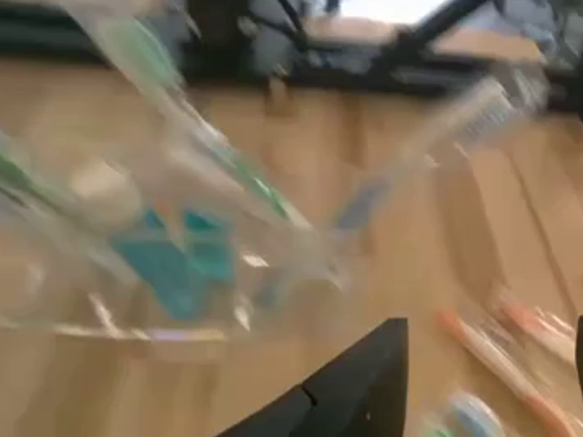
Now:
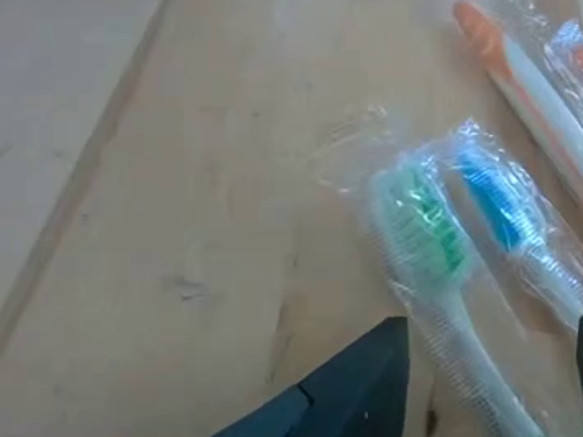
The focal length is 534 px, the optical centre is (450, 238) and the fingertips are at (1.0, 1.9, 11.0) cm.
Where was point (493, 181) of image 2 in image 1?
[470, 410]
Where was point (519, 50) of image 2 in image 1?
[470, 328]
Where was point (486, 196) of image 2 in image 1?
[468, 422]
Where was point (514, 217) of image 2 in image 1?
[484, 425]
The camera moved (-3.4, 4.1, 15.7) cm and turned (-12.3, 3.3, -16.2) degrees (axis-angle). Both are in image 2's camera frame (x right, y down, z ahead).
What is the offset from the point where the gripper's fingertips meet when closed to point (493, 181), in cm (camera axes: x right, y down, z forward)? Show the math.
Same point in image 1: (470, 410)
Lens distortion: small
With the camera's turn undone = (470, 410) rotated by (12.3, -3.3, 16.2) degrees = (408, 286)
Disparity in y = 286 - 181 = 105 px
Pixels from centre = 286 - 238 = 48 px
Depth = (focal length × move down - pixels from centre × move ahead) / disparity = (534 × 4.1 - 48 × 15.7) / 105 = (2189.4 - 753.6) / 105 = 1435.8 / 105 = 13.7 cm
Right of the camera = (x - centre x) × depth / focal length = (493 - 450) × 13.7 / 534 = 1.1 cm
Down from the camera = (y - centre y) × depth / focal length = (181 - 238) × 13.7 / 534 = -1.5 cm
From the fingertips = (right, down, depth) - fingertips = (1.1, -1.5, 13.7) - (1.0, 1.9, 11.0) = (0.1, -3.4, 2.7) cm
Between the fingers? no
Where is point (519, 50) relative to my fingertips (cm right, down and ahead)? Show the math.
Same point in image 1: (470, 328)
Lens distortion: small
With the camera's turn undone = (470, 328) rotated by (12.3, -3.3, 16.2) degrees = (430, 212)
Disparity in y = 212 - 50 = 162 px
Pixels from centre = 212 - 238 = -26 px
Depth = (focal length × move down - pixels from centre × move ahead) / disparity = (534 × 4.1 - (-26) × 15.7) / 162 = (2189.4 - (-408.2)) / 162 = 2597.6 / 162 = 16.0 cm
Right of the camera = (x - centre x) × depth / focal length = (519 - 450) × 16.0 / 534 = 2.1 cm
Down from the camera = (y - centre y) × depth / focal length = (50 - 238) × 16.0 / 534 = -5.6 cm
From the fingertips = (right, down, depth) - fingertips = (2.1, -5.6, 16.0) - (1.0, 1.9, 11.0) = (1.1, -7.5, 5.0) cm
Between the fingers? no
